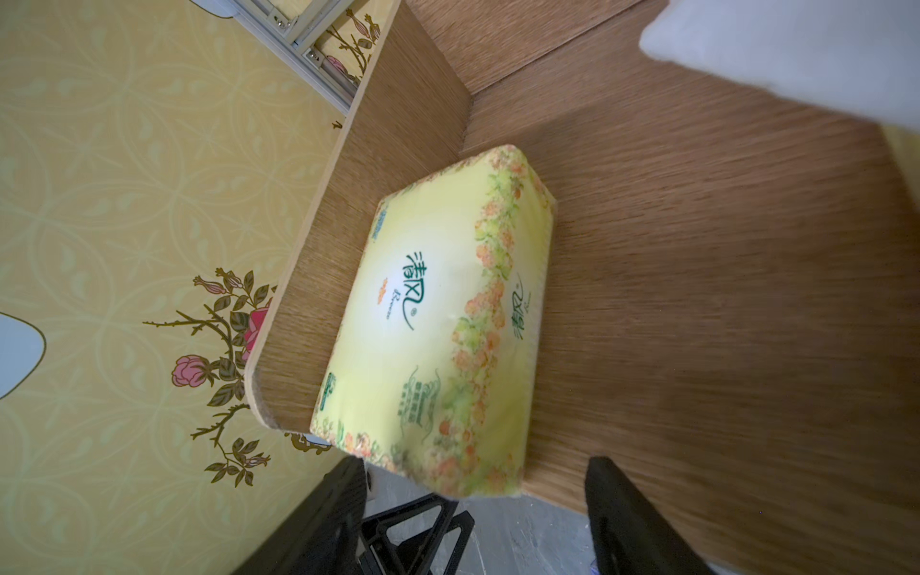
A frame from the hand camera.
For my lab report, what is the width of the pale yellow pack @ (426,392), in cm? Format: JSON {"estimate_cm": 9}
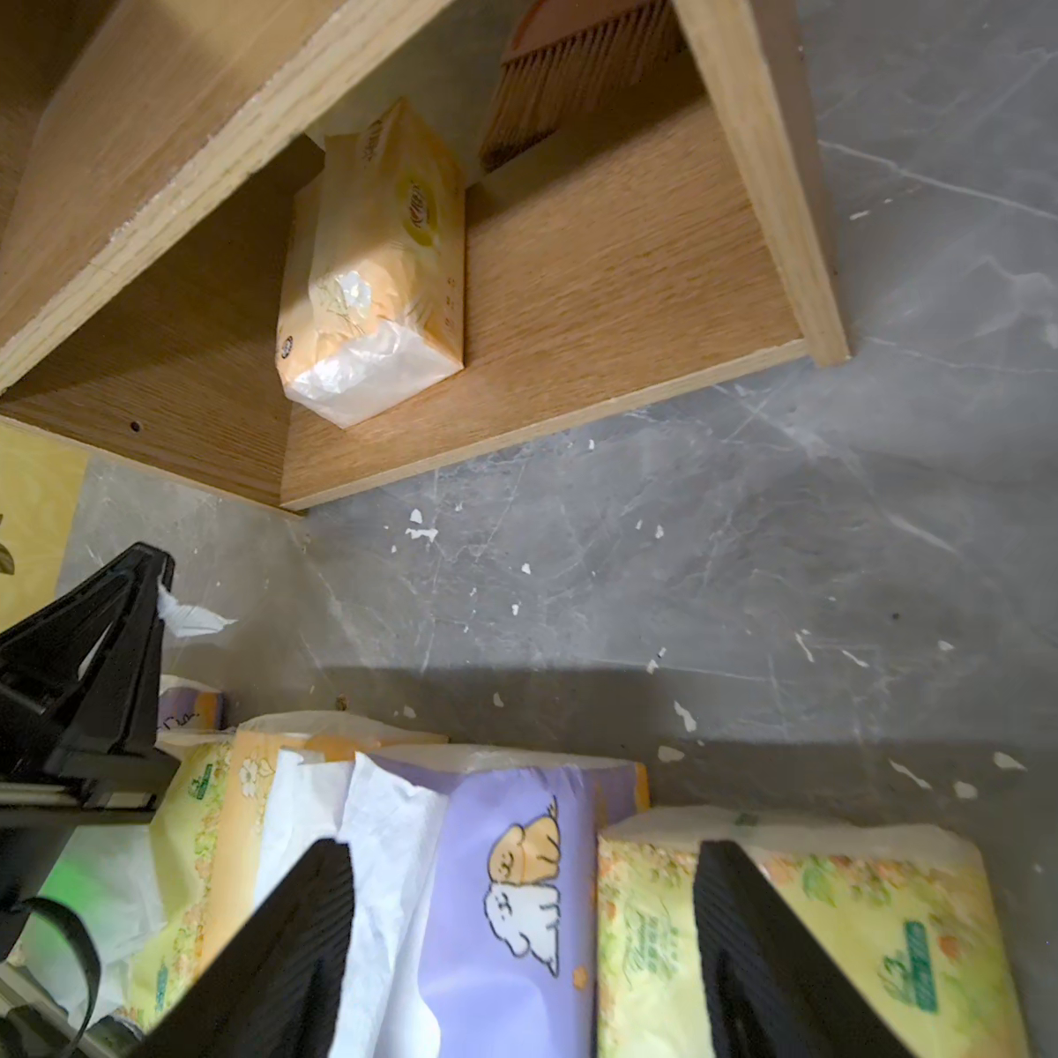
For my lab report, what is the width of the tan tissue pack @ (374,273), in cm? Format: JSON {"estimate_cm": 9}
